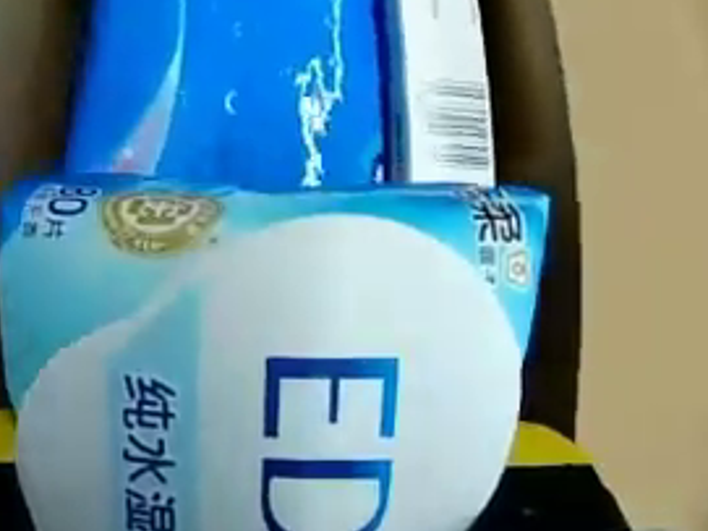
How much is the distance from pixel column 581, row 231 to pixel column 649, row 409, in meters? 0.066 metres
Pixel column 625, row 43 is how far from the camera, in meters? 0.154 metres
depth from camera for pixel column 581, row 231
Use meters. 0.137 metres
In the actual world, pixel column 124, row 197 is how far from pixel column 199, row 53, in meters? 0.082 metres
